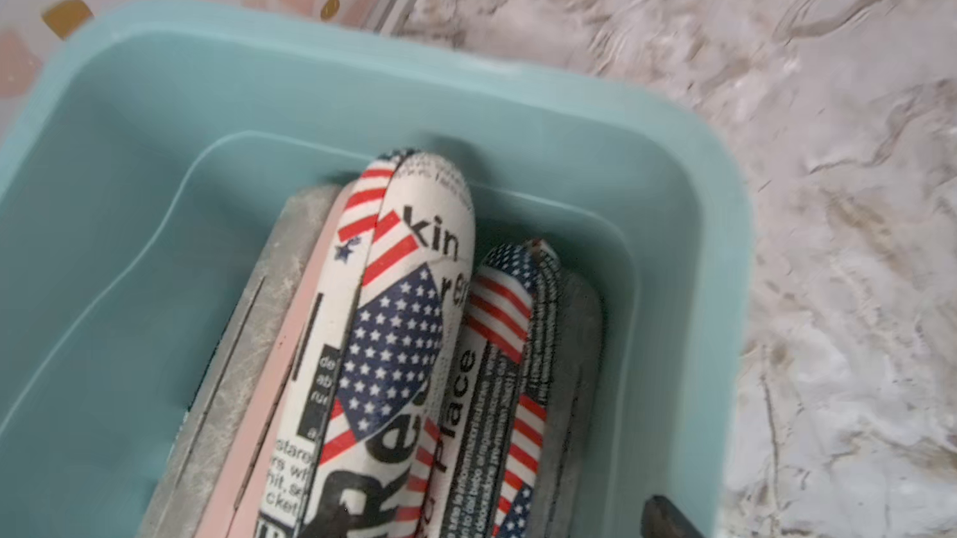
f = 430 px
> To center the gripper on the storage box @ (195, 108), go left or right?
The answer is left.
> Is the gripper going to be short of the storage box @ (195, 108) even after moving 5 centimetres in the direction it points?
yep
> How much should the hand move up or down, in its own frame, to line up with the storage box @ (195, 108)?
Move 6.7 centimetres up.
